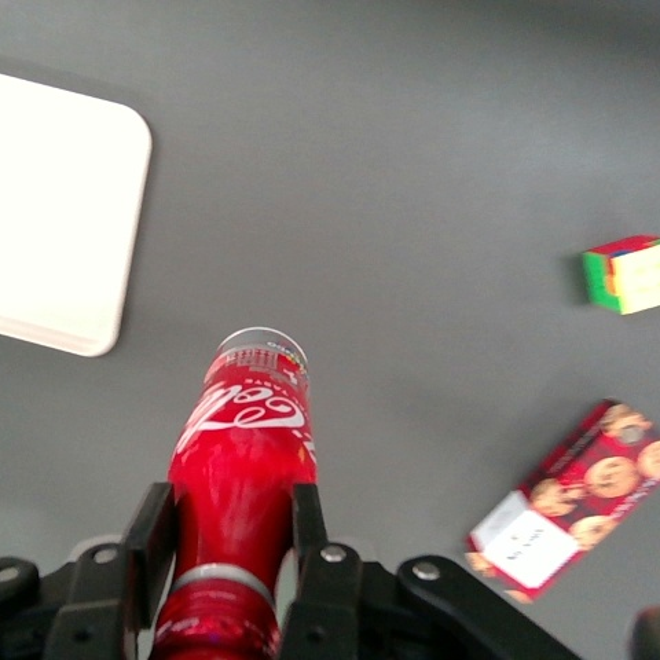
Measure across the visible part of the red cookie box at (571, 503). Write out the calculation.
True size ≈ 23.3 cm
Opposite edges: (498, 577), (652, 423)
Apparent size = sqrt((652 - 498)^2 + (577 - 423)^2) = 218 px
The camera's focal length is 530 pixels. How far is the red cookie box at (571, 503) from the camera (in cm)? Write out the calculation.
Distance from the camera = focal length * true size / apparent size = 530 * 23.3 / 218 = 56.6 cm
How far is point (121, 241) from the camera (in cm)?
55.9
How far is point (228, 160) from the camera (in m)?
0.53
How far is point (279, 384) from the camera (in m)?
0.21
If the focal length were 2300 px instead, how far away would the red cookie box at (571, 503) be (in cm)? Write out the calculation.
Distance from the camera = focal length * true size / apparent size = 2300 * 23.3 / 218 = 245.8 cm
